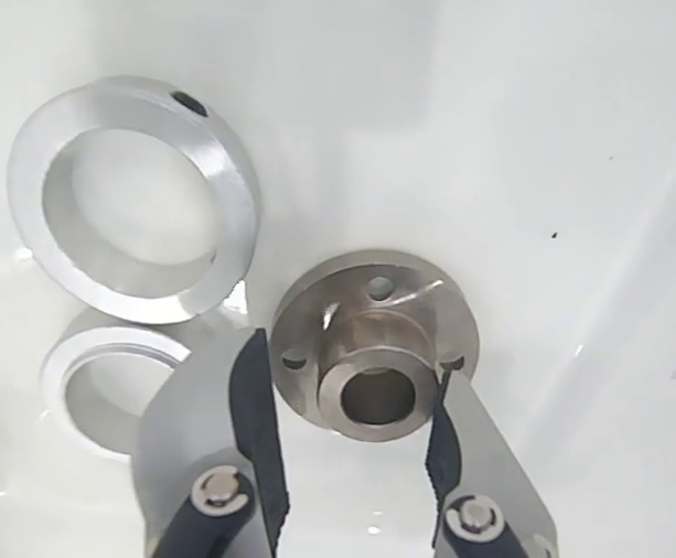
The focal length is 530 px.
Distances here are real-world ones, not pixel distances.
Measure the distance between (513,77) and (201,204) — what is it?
2.84 inches

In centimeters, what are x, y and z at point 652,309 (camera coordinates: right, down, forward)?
(8.5, 0.8, 14.2)

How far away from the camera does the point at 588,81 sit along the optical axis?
0.384 ft

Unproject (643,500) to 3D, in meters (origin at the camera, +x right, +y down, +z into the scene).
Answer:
(0.113, 0.080, 0.179)

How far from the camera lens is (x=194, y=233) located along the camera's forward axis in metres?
0.13

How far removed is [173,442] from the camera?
0.09 meters

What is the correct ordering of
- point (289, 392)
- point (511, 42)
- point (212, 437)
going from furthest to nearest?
point (289, 392)
point (511, 42)
point (212, 437)

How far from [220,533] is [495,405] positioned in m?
0.10

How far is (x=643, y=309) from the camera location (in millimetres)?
142

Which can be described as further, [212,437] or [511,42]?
[511,42]

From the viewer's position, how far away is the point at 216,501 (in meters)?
0.08

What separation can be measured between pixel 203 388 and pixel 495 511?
5.8cm

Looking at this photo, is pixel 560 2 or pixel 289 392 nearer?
pixel 560 2

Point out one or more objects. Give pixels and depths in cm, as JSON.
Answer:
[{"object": "flanged metal hub", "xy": [365, 350], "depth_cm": 12.1}]

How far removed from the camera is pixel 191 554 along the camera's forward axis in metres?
0.07

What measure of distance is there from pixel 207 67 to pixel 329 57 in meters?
0.02

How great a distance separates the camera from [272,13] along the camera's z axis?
0.11 meters

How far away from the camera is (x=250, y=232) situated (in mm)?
118
